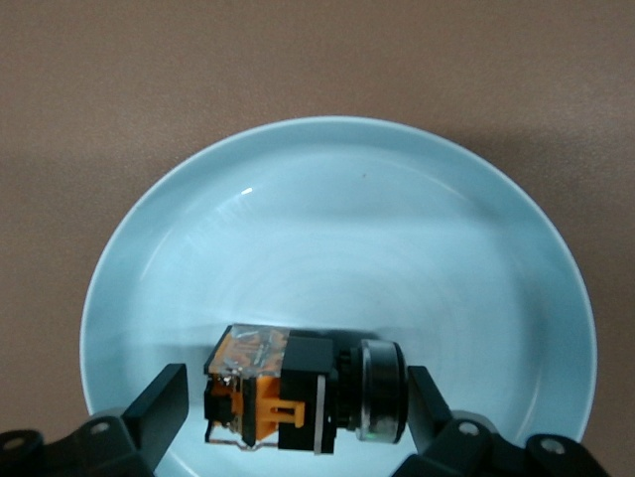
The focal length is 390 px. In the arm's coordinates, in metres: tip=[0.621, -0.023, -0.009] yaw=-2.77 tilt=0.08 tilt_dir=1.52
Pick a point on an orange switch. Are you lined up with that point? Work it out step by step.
Orange switch: at (303, 393)
Spot straight below the gripper: (296, 388)
Offset right in the image ≈ 0.007 m
Offset up in the image ≈ 0.020 m
Image right, in the arm's axes = (cos(yaw), sin(yaw)) = (cos(-2.77), sin(-2.77)) = (-0.932, -0.363)
Image up, in the arm's axes = (-sin(yaw), cos(yaw)) = (0.363, -0.932)
Move = offset right × image right + offset up × image up = 0.007 × (-0.932, -0.363) + 0.020 × (0.363, -0.932) = (0.001, -0.021) m
New position = tip + move = (0.621, -0.023) + (0.001, -0.021) = (0.622, -0.044) m
Distance to move = √(0.001² + (-0.021)²) = 0.021 m
Lined up (within 0.02 m)? 0.021 ≥ 0.02, so no
